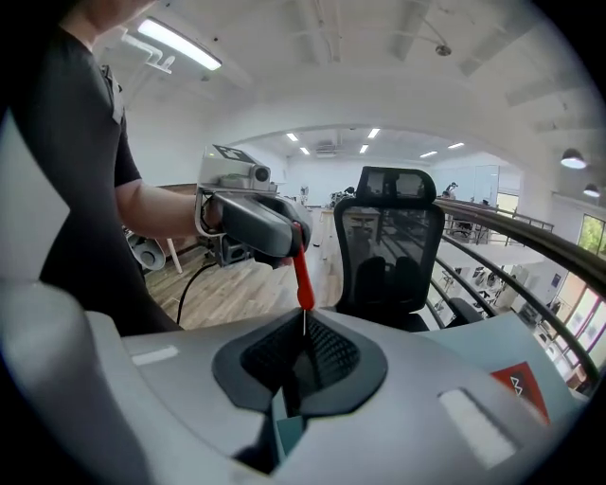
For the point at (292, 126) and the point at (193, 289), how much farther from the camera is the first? approximately 2.0ft
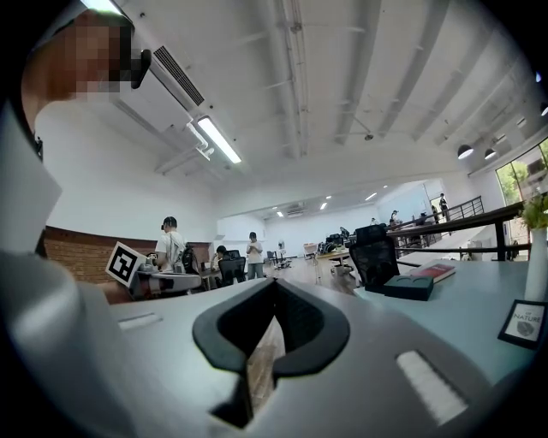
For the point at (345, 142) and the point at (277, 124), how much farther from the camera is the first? approximately 2.3ft
